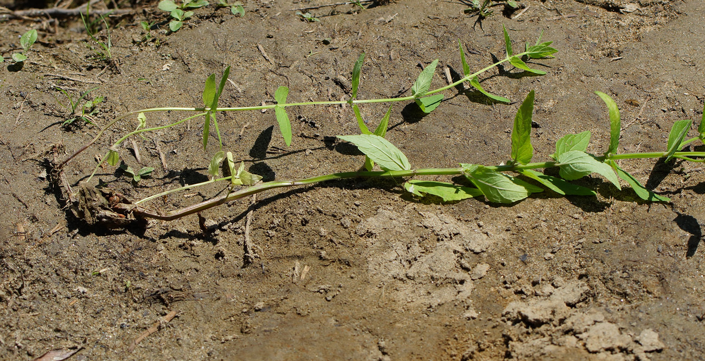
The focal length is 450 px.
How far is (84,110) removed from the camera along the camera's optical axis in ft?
8.38

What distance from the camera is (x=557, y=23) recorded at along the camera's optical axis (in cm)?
301

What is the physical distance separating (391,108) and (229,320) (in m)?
1.41

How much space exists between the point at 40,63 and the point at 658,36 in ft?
13.0

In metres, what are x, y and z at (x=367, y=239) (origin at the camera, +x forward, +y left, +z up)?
(2.04, -0.07, -0.27)

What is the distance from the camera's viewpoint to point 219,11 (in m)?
3.21

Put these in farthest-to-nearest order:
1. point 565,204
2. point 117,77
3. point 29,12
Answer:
1. point 29,12
2. point 117,77
3. point 565,204

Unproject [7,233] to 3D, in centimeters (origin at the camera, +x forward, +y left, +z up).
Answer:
(206, 158, -24)

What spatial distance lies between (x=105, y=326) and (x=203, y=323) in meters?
0.41

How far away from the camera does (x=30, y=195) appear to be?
7.22ft

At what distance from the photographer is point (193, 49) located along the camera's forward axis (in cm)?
295

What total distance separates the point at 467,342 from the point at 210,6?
2815mm

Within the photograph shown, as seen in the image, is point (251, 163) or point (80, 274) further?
point (251, 163)

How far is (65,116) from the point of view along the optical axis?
255 centimetres

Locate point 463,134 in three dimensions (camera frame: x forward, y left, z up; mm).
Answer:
(2445, -603, 249)

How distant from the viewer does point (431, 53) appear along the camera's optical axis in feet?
9.38

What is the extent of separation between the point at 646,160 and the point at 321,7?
2283mm

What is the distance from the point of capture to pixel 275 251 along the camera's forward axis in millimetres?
2043

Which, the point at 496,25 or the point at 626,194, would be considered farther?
the point at 496,25

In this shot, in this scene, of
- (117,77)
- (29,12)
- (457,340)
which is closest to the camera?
(457,340)

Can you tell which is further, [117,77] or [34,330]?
[117,77]

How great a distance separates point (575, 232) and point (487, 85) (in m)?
1.08

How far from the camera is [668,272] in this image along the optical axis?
183 centimetres
